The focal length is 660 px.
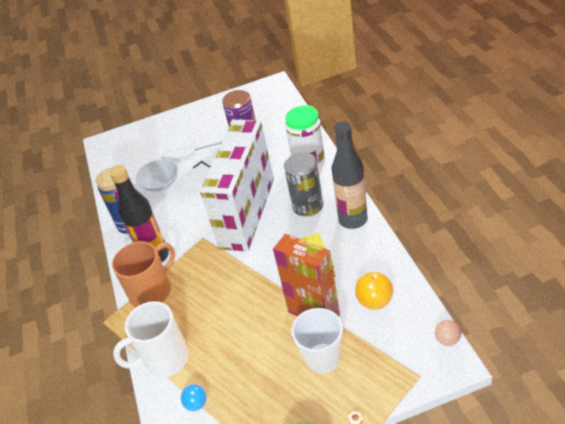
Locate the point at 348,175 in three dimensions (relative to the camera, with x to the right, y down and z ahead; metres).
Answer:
(0.119, -0.066, 1.199)

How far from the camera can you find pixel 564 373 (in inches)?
74.95

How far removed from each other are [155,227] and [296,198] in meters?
0.28

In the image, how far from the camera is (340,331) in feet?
3.43

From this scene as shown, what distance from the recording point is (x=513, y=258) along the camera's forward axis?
2215 mm

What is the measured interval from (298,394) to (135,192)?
46.5 centimetres

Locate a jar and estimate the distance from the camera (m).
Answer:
[304, 132], 1.351 m

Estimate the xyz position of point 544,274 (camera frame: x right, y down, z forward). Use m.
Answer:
(0.843, 0.202, 2.152)

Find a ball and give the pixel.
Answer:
[192, 398]

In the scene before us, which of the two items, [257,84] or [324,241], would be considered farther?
[257,84]

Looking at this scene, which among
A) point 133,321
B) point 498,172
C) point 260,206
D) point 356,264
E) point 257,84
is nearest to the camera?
point 133,321

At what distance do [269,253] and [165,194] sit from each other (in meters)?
0.31

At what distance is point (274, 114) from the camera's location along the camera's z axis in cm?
159.9

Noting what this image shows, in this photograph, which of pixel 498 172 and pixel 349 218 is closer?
pixel 349 218

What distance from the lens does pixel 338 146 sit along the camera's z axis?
1175mm

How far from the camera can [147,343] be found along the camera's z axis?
105.1 cm

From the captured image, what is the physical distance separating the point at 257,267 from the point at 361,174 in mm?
266

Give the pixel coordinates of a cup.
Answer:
[319, 336]

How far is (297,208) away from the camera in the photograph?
1326 mm

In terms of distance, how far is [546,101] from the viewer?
275.1cm

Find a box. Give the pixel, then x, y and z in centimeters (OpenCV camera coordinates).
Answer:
(305, 275), at (3.7, 10.1, 105.4)
